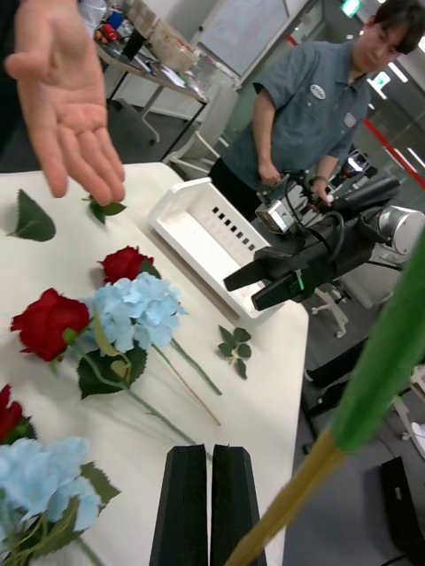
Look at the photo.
Input: To find the pale blue bloom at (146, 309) in a copy of this photo rotated 180 degrees, should you look on the left or right?
A. right B. left
Output: A
Input: To approach the pale blue bloom from the side facing the serrated green leaf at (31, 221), do I come in from the right or left, in the camera view?
A. right B. left
Output: B
